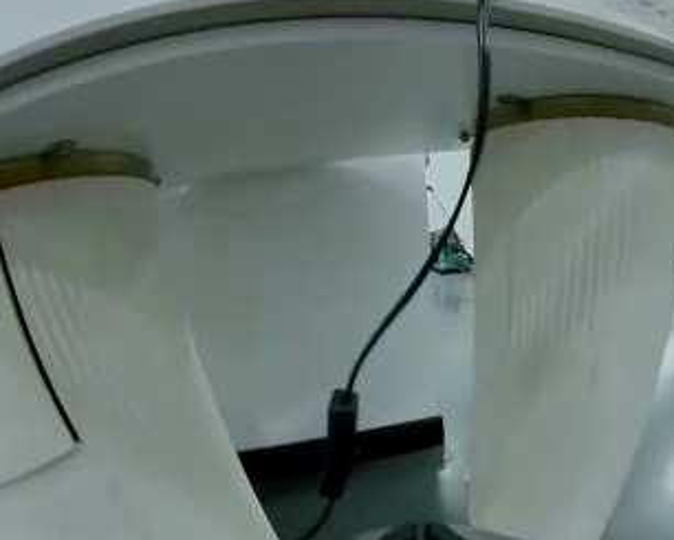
depth of the inline switch at <342, 424>
The depth is 14.8cm.
Depth-wise, how much farther is pixel <496, 523> than pixel <448, 91>?
by 9.7cm
How far is pixel <529, 197> from me, looking through this camera?
It's 30.9cm away.
